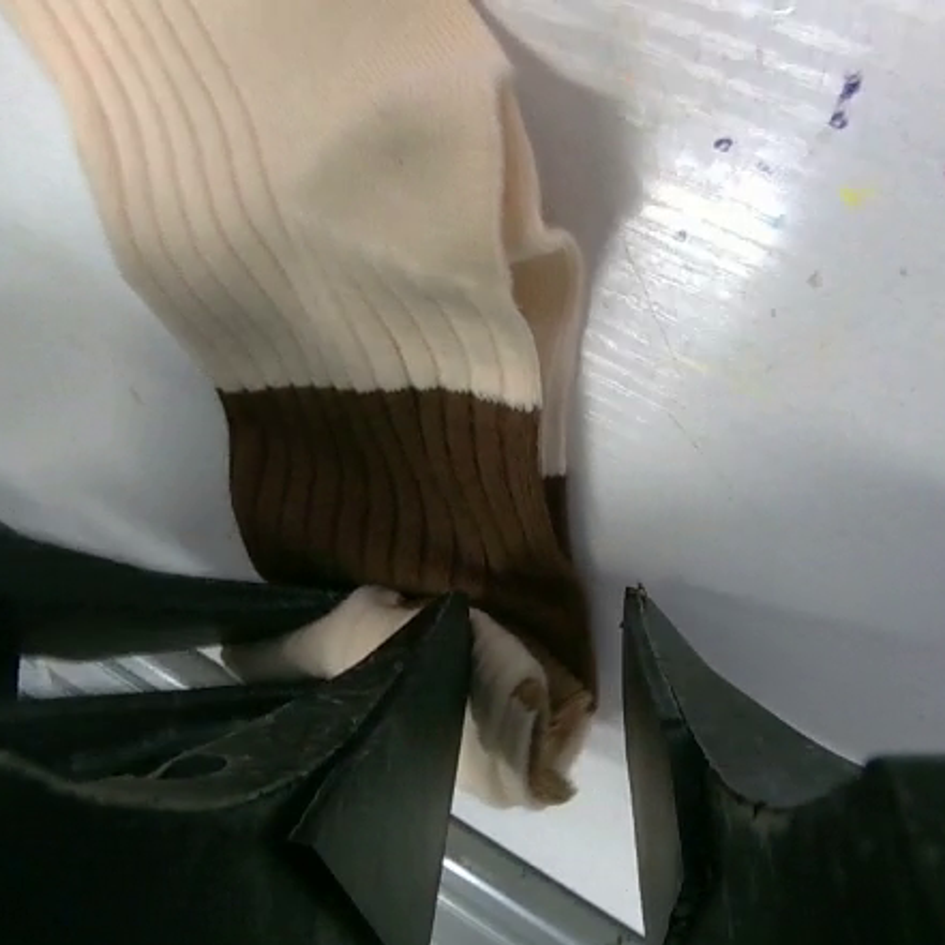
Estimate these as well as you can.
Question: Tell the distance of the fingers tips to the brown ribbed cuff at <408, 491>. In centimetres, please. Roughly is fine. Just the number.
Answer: 3

